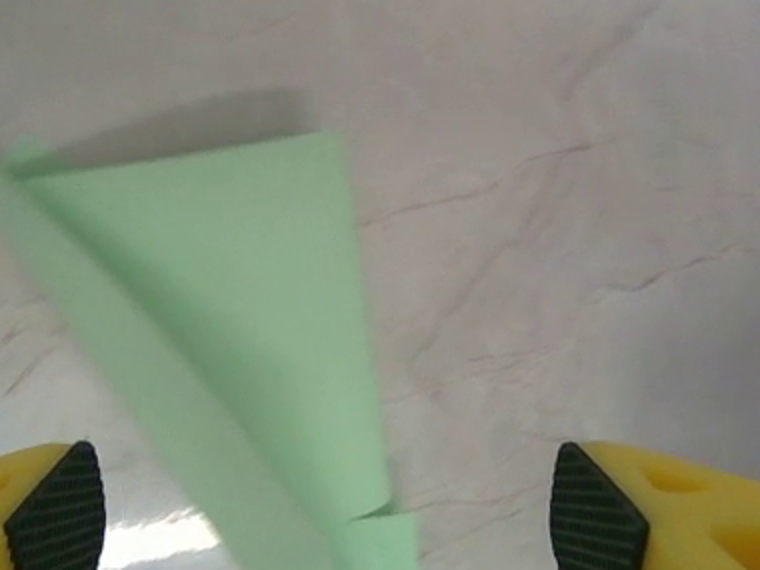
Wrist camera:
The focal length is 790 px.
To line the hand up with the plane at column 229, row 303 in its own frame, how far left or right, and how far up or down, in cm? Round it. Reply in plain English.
The in-plane displacement from the gripper axis to the plane at column 229, row 303 amounts to 2 cm to the left and 4 cm down.
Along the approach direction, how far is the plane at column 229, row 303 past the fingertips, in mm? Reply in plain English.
Projected onto the approach axis, the distance from the fingertips to the plane at column 229, row 303 comes to 95 mm.
